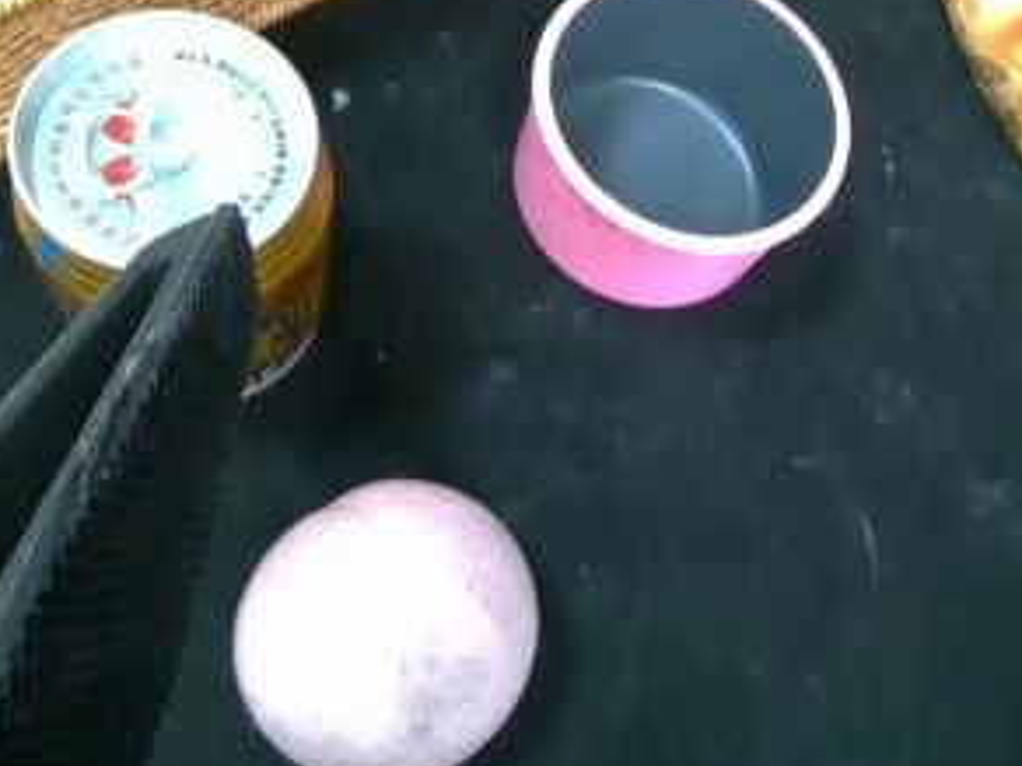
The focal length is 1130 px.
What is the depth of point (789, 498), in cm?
32.4
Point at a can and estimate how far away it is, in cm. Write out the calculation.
Location: (162, 110)
Edges: (16, 105), (328, 249)
Size in pixels = sqrt((328 - 16)**2 + (249 - 105)**2) = 344 px
Actual size ~ 6.8 cm
Distance = focal length * actual size / size in pixels = 1130 * 6.8 / 344 = 22.3 cm
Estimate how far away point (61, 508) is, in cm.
8.0
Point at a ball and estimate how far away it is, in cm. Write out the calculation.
Location: (386, 613)
Edges: (277, 745), (500, 523)
Size in pixels = sqrt((500 - 277)**2 + (745 - 523)**2) = 315 px
Actual size ~ 6.7 cm
Distance = focal length * actual size / size in pixels = 1130 * 6.7 / 315 = 24.0 cm
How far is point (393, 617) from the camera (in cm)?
24.2
